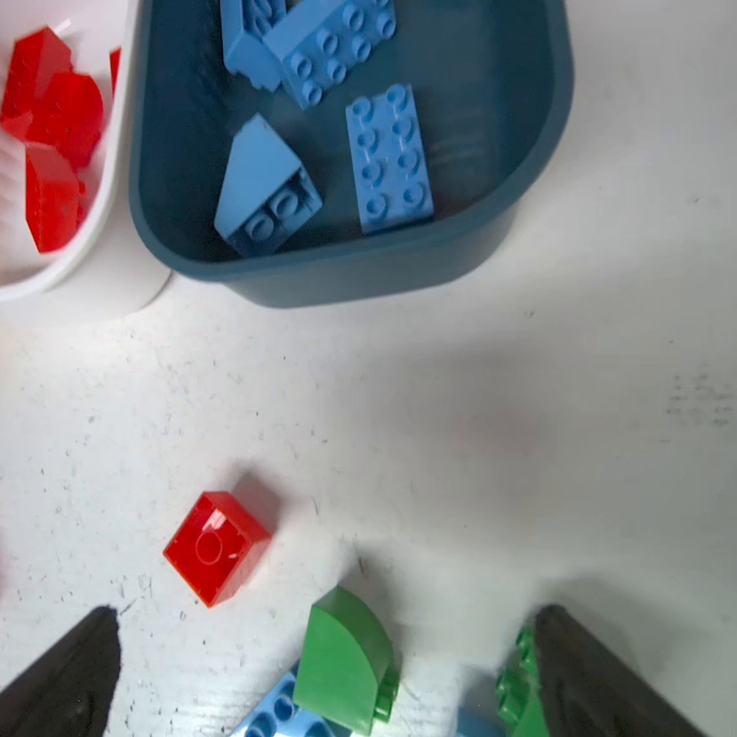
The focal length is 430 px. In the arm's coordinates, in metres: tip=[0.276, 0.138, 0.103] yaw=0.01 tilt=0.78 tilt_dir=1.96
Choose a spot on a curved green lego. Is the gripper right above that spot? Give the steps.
Curved green lego: at (344, 658)
Where the gripper would land: (401, 564)
Offset right in the image ≈ -0.015 m
Offset up in the image ≈ -0.025 m
Image right, in the arm's axes = (cos(yaw), sin(yaw)) = (cos(0.01), sin(0.01)) = (1.000, 0.010)
Image up, in the arm's axes = (-sin(yaw), cos(yaw)) = (-0.010, 1.000)
Move = offset right × image right + offset up × image up = -0.015 × (1.000, 0.010) + (-0.025) × (-0.010, 1.000) = (-0.015, -0.025) m
Target = tip + move = (0.276, 0.138) + (-0.015, -0.025) = (0.261, 0.113) m
Length of the move = √((-0.015)² + (-0.025)²) = 0.029 m
Lined up (within 0.02 m)? 0.029 ≥ 0.02, so no
